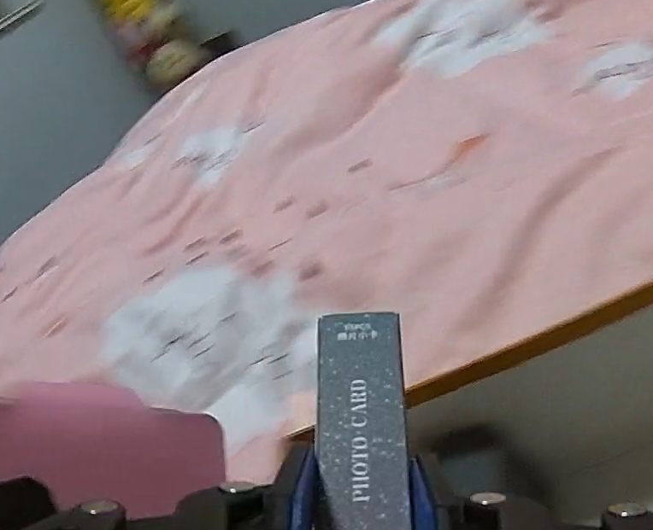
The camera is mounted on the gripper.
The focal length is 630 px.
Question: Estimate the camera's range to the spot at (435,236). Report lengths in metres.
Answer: approximately 0.456 m

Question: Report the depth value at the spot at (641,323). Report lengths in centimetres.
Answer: approximately 25.0 cm

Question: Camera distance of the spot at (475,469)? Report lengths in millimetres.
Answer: approximately 282 mm

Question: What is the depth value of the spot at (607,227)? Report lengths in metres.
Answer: approximately 0.385 m

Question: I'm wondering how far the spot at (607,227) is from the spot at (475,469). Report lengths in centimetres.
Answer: approximately 19.5 cm

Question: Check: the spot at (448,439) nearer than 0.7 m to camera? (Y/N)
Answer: Y

